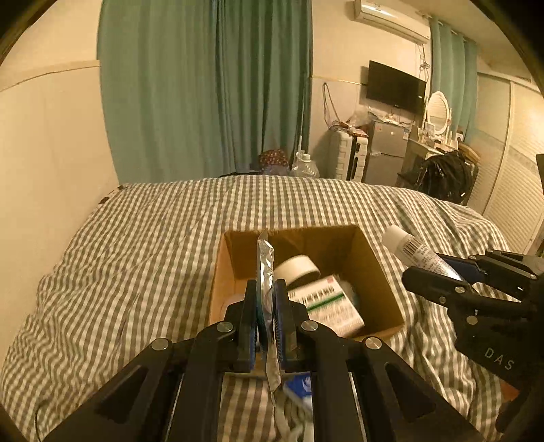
Operator: What's the camera depth reading for the surface at (202, 368) in centimeters? Roughly is fine. Format: JSON
Robot: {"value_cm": 5}
Operator: I want the one farther from the camera, the surface at (153, 132) or the surface at (324, 256). Format: JSON
Robot: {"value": "surface at (153, 132)"}
Operator: depth from camera for the surface at (361, 108)
Give it in centimeters. Roughly is fine. Format: JSON
Robot: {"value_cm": 171}
Operator: Could you estimate how far the surface at (109, 105) is from the camera in centimeters? Roughly is fine. Format: JSON
Robot: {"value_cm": 49}
Operator: the surface at (345, 304) further than 10 cm from cam
Format: JSON
Robot: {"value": true}
Operator: Checking: how far is the surface at (280, 154) from my camera right now in centimeters? Roughly is fine. Format: JSON
Robot: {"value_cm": 210}
Operator: How far would I have to move to get from the surface at (345, 304) to the surface at (324, 256) in a straight line in centimeters? Roughly is fine. Format: JSON
Robot: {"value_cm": 13}
